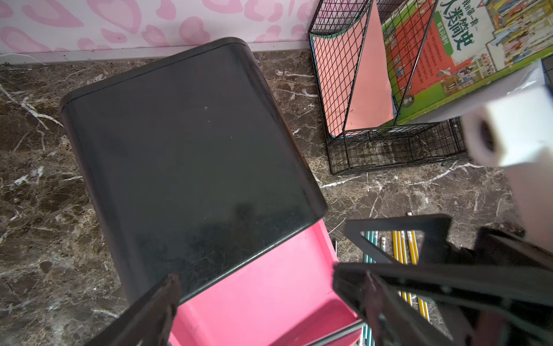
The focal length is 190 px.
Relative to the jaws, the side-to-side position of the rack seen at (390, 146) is 0.256 m to the right.
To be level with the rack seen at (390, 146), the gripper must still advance 0.329 m.
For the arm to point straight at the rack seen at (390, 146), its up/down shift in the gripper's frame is 0.050 m down.
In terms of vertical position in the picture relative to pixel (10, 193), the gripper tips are further down.
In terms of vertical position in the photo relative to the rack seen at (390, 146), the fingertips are further down.
